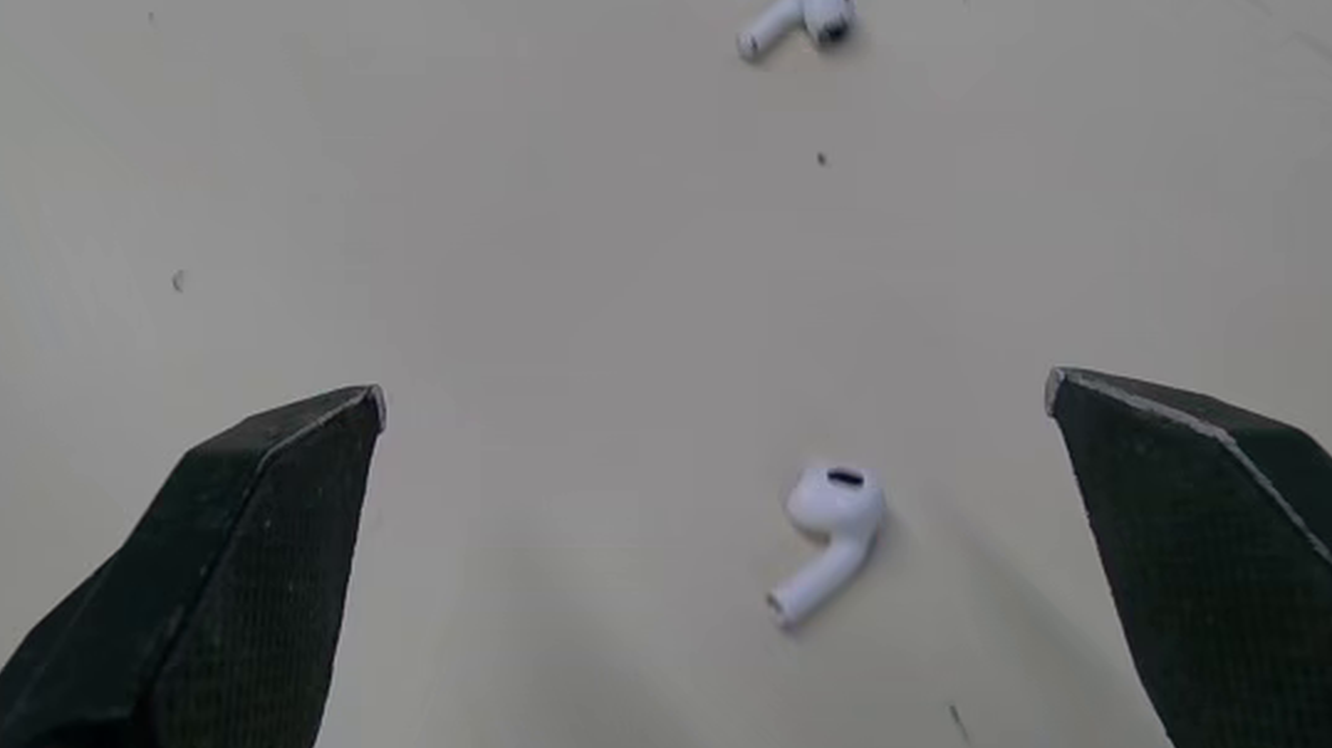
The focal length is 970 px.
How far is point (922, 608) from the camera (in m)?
0.165
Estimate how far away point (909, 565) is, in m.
0.170
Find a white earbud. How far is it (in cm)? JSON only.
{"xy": [840, 501], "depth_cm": 16.9}
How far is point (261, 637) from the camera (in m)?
0.070
